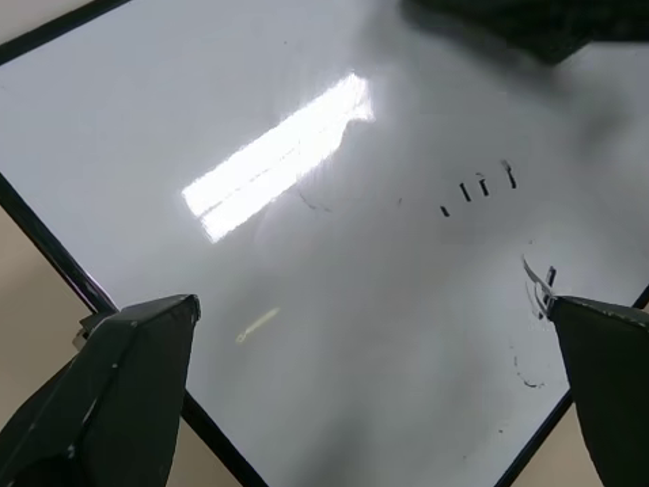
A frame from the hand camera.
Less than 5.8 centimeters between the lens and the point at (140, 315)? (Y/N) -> N
